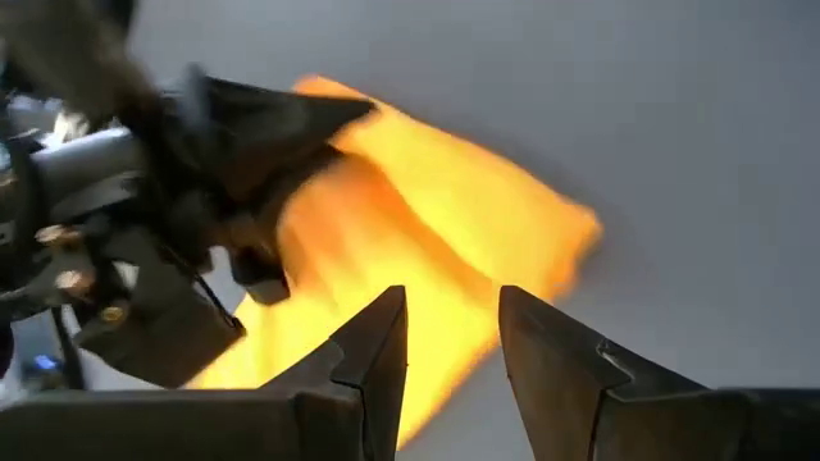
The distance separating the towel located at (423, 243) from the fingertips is 8.1 cm.
